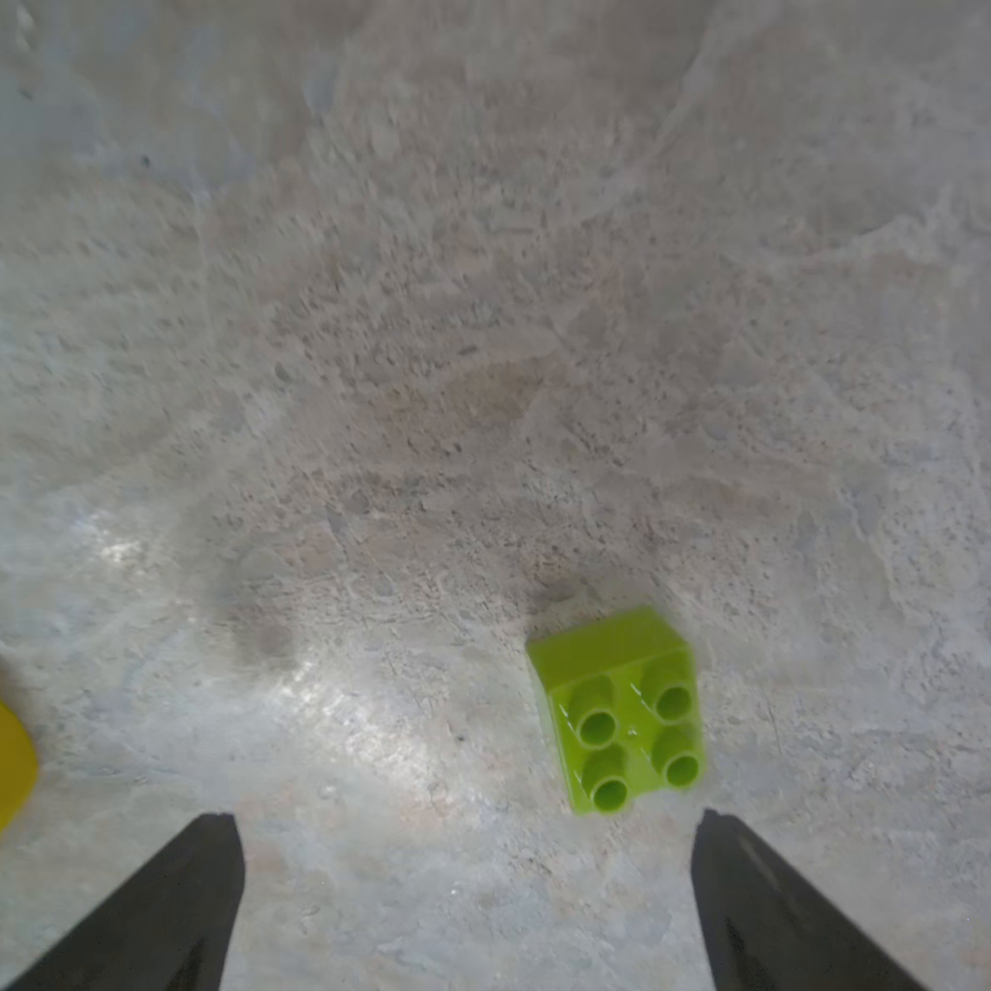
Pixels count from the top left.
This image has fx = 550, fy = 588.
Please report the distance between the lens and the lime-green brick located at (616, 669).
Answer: 112 millimeters
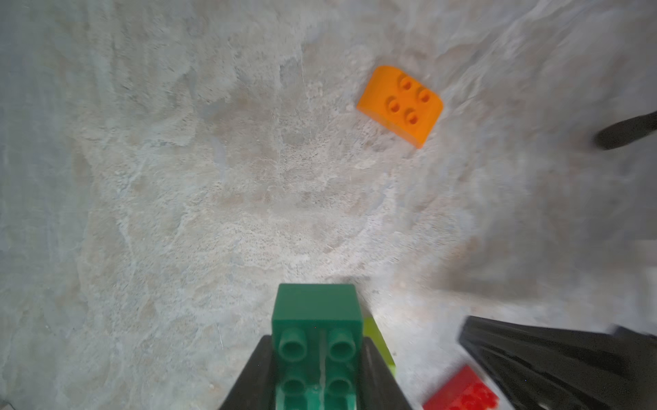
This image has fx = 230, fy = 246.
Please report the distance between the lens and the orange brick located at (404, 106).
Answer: 166 millimeters
